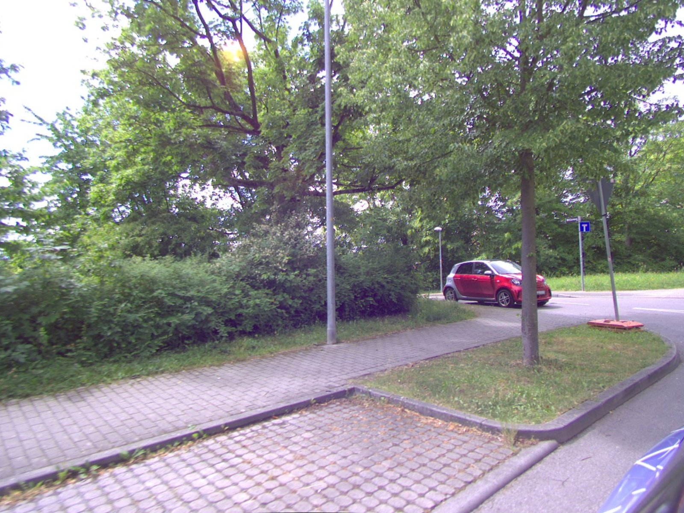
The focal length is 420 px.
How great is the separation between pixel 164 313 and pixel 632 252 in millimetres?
29937

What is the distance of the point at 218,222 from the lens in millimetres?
15408

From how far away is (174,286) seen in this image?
20.9 feet

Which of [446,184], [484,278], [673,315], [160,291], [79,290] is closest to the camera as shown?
[79,290]

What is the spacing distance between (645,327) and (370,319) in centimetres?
507

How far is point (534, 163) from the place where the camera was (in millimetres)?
6980

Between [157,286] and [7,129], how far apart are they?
3939 millimetres

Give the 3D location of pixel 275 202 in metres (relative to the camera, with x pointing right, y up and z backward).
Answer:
(-2.02, 1.59, -12.79)

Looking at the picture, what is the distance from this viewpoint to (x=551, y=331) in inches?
323

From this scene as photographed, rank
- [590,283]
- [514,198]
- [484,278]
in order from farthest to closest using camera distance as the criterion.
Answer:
[514,198] > [590,283] > [484,278]

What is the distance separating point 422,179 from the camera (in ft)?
23.3

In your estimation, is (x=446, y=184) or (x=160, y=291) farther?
(x=446, y=184)

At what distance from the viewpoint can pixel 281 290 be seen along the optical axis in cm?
827

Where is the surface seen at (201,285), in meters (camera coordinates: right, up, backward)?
(-2.07, -0.41, -6.09)

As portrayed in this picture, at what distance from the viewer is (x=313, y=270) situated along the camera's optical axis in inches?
320

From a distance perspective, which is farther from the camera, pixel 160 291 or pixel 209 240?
pixel 209 240

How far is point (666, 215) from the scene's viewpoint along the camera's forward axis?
27.8 m

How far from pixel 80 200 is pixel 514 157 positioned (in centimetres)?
1886

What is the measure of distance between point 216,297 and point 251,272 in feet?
4.67

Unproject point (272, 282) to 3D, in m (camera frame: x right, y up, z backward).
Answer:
(-1.34, -0.48, -8.13)

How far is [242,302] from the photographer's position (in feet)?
23.2

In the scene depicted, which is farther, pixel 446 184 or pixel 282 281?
pixel 282 281

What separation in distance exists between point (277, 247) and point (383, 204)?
2.70m
